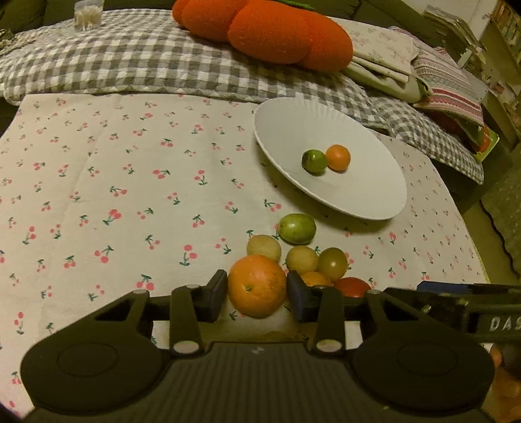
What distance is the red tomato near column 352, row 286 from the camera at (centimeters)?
The red tomato near column 352, row 286 sits about 18.3 cm away.
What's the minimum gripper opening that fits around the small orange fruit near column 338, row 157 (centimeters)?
Best guess: 3.5 cm.
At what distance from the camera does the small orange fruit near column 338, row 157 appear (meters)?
It's 0.290 m away.
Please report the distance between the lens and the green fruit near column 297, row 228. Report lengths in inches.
The green fruit near column 297, row 228 sits about 8.3 in away.
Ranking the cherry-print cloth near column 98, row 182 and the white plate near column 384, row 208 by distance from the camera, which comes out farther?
The white plate is the more distant one.
